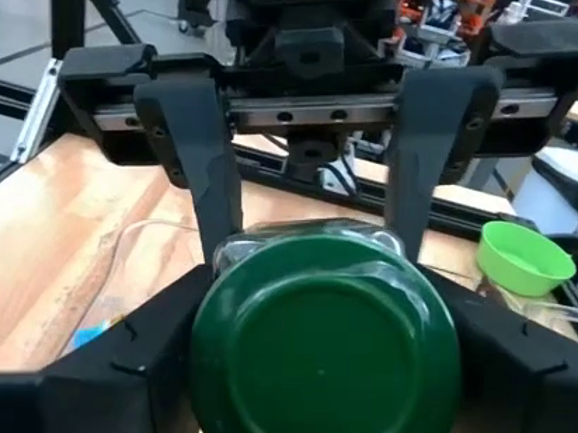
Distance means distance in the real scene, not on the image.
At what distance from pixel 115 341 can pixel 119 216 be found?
497 mm

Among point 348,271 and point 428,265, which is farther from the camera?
point 428,265

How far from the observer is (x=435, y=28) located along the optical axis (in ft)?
6.57

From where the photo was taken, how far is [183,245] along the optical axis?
0.52 metres

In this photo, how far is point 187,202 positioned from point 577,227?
196.1 centimetres

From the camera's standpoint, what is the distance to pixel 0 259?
1.404 feet

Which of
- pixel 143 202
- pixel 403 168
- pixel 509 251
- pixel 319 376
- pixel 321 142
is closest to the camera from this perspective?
pixel 319 376

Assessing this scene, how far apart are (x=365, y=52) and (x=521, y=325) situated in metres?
0.12

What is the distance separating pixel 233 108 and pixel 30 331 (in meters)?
0.32

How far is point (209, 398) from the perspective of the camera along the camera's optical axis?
0.237 ft

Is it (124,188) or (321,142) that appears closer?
(321,142)

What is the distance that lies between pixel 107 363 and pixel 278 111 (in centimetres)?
12.8

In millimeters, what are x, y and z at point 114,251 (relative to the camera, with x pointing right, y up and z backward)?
(-189, -38, -479)

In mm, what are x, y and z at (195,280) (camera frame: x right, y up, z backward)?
(-19, -13, -93)

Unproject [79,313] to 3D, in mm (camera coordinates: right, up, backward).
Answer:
(-192, -88, -404)

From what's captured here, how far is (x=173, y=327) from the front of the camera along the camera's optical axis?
7.1 cm

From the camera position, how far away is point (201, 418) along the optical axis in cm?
7.3

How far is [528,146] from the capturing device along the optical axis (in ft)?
0.61

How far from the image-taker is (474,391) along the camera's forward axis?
0.07 m

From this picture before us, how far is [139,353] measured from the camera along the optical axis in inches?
2.46

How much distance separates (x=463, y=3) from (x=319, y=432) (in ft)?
7.39

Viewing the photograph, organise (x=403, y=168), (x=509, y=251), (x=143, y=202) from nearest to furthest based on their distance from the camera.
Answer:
(x=403, y=168)
(x=143, y=202)
(x=509, y=251)

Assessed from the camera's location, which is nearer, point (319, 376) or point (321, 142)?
point (319, 376)
